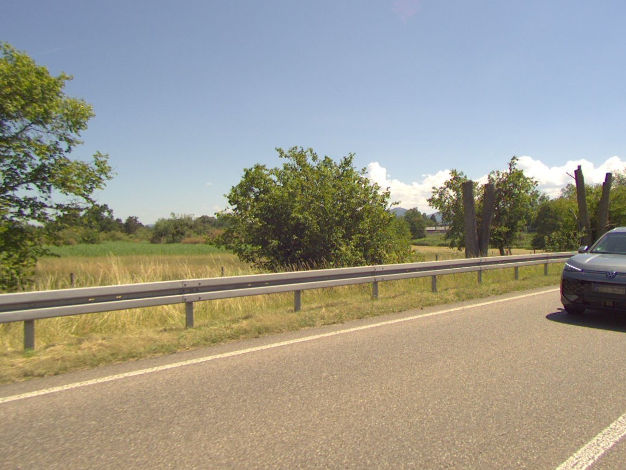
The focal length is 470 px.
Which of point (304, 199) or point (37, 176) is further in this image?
point (304, 199)

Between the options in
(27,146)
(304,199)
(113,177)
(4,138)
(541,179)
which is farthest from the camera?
(541,179)

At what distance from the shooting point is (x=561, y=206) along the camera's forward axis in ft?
158

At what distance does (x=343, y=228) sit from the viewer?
605 inches

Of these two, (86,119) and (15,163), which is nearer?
(15,163)

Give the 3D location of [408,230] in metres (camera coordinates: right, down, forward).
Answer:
(4.14, -0.18, 20.49)

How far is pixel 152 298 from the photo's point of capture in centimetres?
622

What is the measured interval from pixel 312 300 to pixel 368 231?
7.14 meters

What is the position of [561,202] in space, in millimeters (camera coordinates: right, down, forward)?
(24987, -3134, 47891)

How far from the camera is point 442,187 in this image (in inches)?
1753

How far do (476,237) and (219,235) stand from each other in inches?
597

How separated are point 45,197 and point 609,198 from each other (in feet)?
124

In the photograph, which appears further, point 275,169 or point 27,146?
point 275,169

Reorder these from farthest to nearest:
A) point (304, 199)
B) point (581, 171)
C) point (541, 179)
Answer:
point (541, 179)
point (581, 171)
point (304, 199)

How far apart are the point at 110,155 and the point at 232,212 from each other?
4.68 meters

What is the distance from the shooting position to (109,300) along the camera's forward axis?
5.90m

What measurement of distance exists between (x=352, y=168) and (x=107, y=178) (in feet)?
25.1

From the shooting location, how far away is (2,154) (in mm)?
10044

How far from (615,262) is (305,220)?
762 centimetres

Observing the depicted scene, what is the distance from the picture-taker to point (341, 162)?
50.5ft

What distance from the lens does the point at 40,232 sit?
34.4ft

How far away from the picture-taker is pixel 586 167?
36070 millimetres

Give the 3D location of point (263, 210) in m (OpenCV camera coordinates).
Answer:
(-1.41, -0.66, 13.24)
